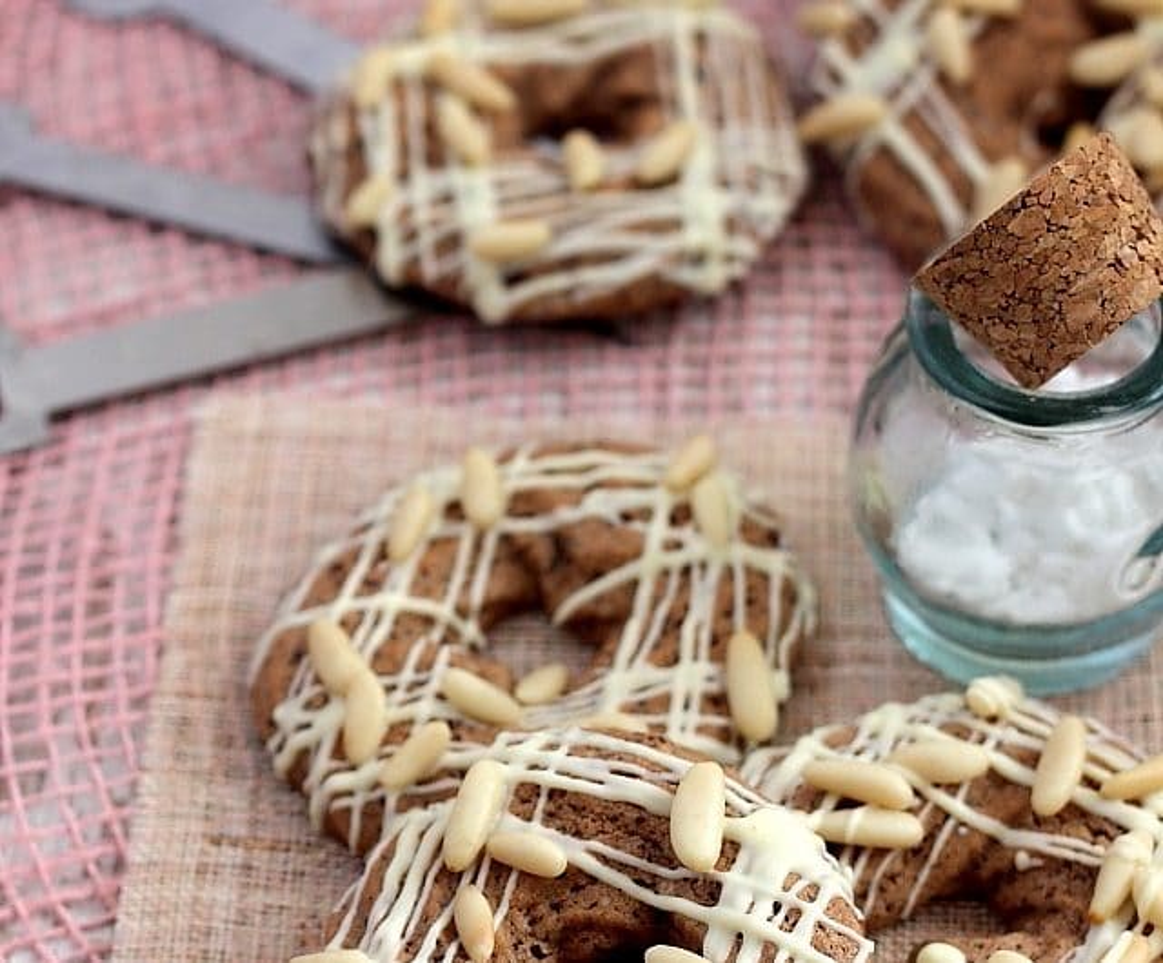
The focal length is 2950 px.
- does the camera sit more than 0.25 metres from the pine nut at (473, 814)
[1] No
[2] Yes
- [2] Yes
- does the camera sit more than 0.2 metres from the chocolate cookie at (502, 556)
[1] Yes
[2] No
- [1] Yes
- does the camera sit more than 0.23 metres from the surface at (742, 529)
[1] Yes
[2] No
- [1] Yes
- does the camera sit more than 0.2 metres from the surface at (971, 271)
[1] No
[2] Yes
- [2] Yes
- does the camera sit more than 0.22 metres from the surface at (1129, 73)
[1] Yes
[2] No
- [1] Yes
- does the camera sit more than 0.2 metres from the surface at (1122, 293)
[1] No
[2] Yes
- [2] Yes
